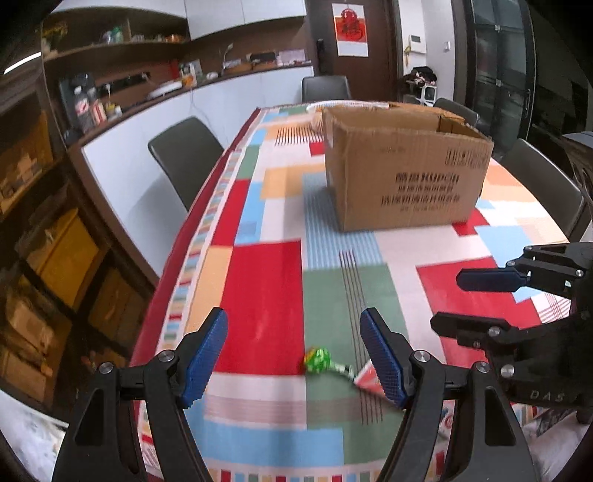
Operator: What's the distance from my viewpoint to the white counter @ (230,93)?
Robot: 1611mm
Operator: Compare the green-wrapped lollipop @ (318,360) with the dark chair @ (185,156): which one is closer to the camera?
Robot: The green-wrapped lollipop
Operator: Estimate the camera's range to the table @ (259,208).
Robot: 386mm
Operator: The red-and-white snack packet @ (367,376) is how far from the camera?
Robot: 179mm
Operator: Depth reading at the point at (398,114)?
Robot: 305mm
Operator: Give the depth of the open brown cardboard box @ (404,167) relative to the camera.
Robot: 236mm
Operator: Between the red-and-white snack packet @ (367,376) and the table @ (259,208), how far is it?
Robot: 308mm
